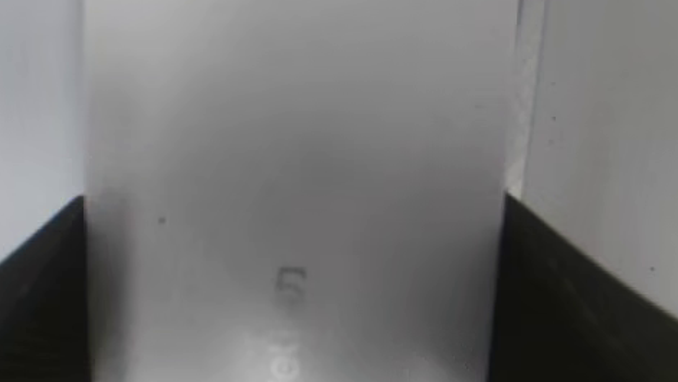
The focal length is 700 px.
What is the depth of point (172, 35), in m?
0.098
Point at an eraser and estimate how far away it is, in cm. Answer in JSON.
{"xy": [298, 131], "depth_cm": 9.8}
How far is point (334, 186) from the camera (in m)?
0.099
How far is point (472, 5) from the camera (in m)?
0.097
